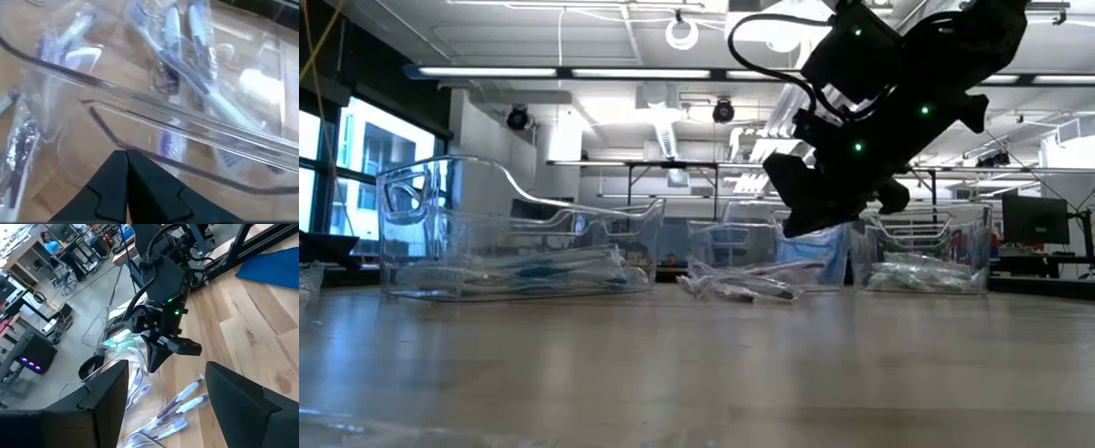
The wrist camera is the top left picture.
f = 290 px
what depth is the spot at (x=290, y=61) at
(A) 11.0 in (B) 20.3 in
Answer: A
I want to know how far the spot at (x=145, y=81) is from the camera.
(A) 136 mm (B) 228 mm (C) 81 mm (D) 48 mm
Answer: B
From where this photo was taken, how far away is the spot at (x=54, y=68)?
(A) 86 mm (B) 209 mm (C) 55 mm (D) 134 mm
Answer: B
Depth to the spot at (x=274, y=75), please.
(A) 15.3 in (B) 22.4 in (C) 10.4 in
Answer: C
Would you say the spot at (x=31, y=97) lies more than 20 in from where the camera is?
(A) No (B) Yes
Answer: A
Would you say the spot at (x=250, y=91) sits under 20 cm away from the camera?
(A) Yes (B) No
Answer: B
